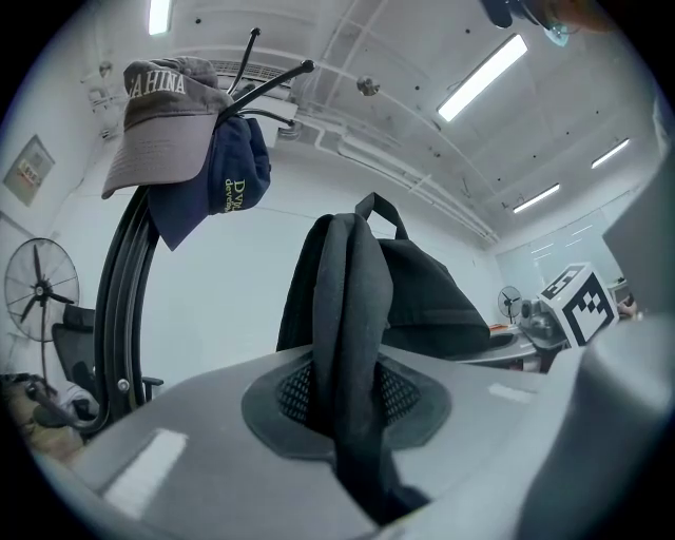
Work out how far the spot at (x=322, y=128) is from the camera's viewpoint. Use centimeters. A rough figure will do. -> 120 cm.
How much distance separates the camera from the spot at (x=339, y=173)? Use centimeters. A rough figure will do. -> 190 cm.
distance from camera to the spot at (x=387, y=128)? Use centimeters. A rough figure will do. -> 175 cm.
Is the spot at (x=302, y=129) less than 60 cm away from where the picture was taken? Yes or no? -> No.
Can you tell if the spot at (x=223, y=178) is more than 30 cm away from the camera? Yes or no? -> No.
